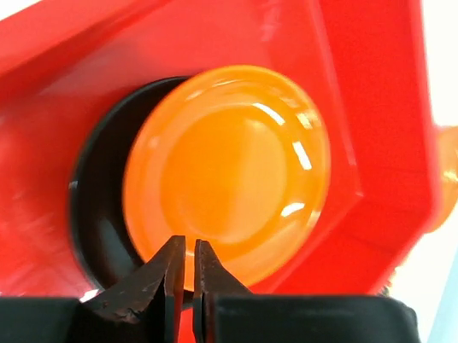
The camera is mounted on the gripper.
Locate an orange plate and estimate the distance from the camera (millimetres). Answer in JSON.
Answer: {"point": [227, 171], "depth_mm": 226}
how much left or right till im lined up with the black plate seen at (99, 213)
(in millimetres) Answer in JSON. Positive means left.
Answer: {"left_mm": 52}
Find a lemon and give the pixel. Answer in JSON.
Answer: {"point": null}
